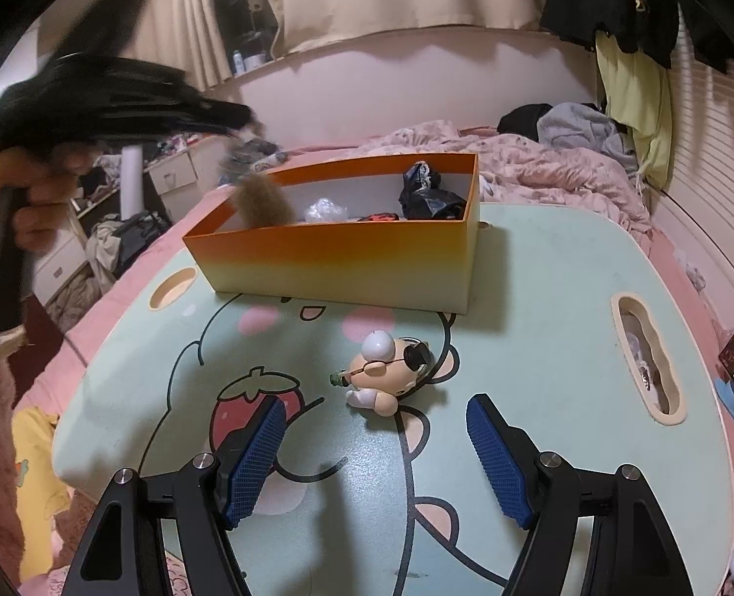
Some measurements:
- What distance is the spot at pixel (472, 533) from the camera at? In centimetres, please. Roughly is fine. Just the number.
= 9
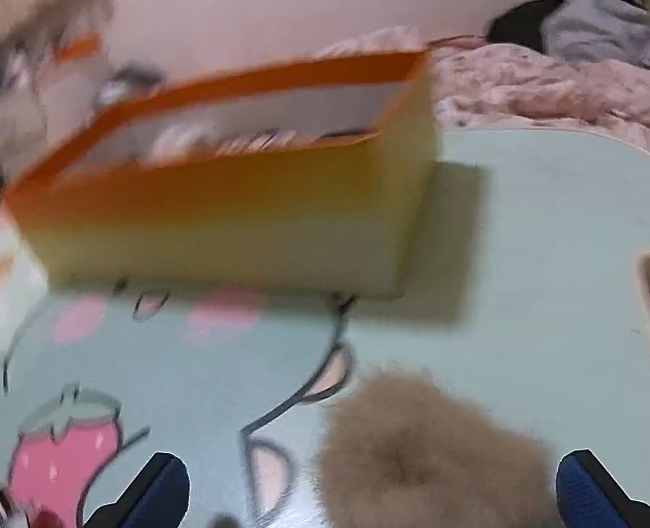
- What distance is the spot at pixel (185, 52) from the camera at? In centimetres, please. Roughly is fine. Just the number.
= 148
